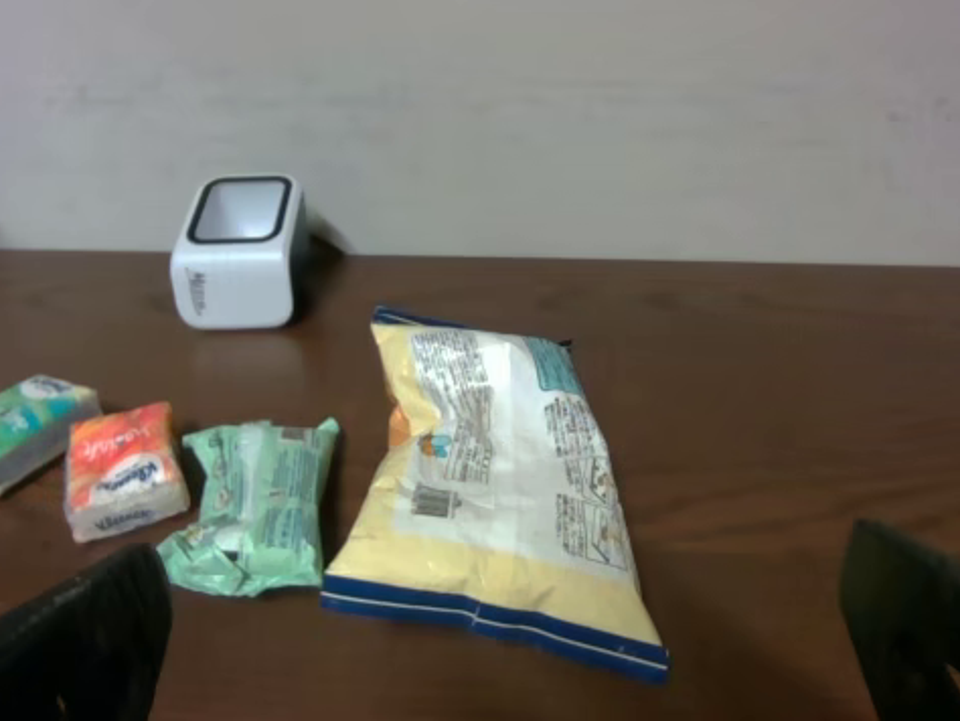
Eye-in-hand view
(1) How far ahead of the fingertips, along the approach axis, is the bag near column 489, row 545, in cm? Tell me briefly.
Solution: 12.2 cm ahead.
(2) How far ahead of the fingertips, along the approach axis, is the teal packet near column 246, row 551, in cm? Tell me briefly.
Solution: 14.4 cm ahead.
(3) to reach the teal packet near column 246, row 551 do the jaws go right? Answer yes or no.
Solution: No.
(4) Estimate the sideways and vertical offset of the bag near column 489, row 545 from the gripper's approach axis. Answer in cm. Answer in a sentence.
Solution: Aligning the claw with the bag near column 489, row 545 in the end effector's frame takes 0.1 cm to the left and 9.6 cm down.
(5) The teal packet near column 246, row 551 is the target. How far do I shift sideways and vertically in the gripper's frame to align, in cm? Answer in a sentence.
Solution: The gripper should go 10.4 cm to the left and 11.9 cm down.
